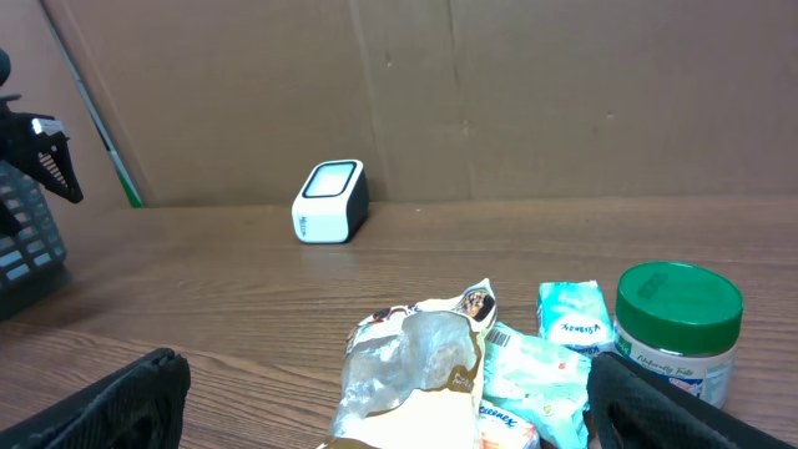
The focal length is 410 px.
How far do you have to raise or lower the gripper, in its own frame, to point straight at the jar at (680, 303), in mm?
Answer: 74mm down.
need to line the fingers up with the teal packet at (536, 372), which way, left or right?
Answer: Right.
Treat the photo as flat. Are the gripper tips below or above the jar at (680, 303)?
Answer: Below.
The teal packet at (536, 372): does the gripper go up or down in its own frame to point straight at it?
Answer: Down.
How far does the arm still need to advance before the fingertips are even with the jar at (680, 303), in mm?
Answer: 129mm.
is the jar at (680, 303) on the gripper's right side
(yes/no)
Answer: Yes.
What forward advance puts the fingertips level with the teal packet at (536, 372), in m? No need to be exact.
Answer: 0.15m.
